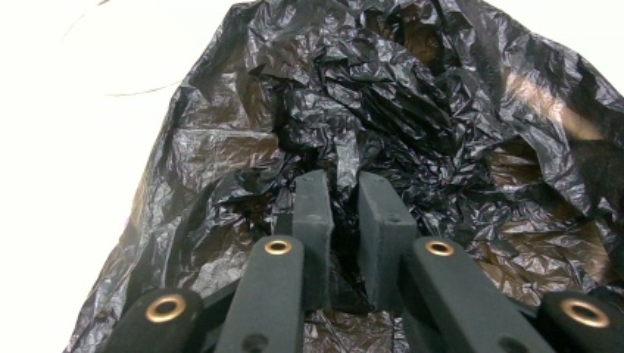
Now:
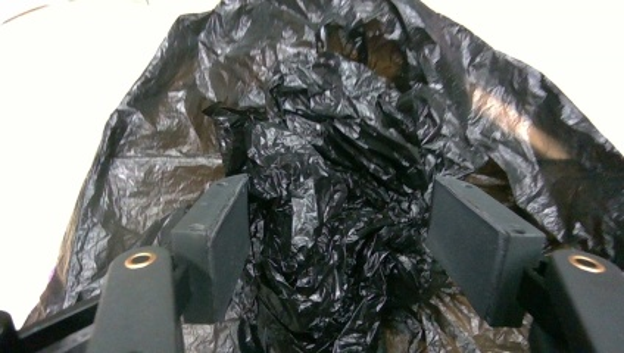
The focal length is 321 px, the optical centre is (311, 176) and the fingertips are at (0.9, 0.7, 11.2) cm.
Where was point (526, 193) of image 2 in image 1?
[555, 172]
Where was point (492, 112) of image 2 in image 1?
[526, 95]
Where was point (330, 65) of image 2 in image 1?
[368, 41]
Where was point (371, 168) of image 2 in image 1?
[404, 128]
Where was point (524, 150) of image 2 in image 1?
[556, 132]
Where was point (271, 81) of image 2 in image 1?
[315, 52]
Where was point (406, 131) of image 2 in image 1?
[439, 98]
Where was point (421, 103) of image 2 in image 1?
[454, 81]
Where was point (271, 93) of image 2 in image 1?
[314, 63]
